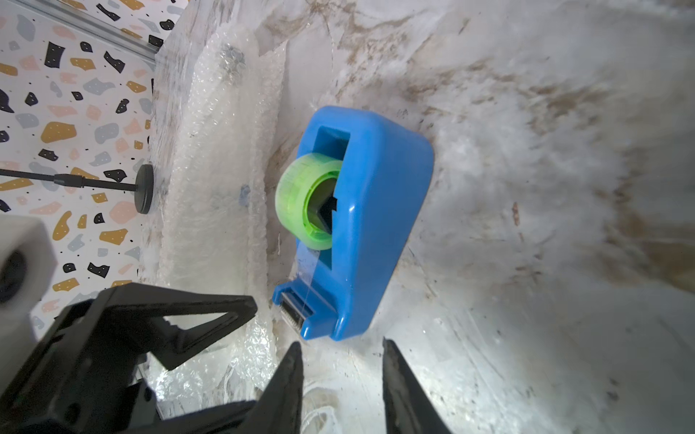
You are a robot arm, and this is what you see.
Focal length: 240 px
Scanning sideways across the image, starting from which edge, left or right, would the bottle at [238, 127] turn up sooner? left
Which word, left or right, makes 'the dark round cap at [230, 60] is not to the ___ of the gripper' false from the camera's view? left
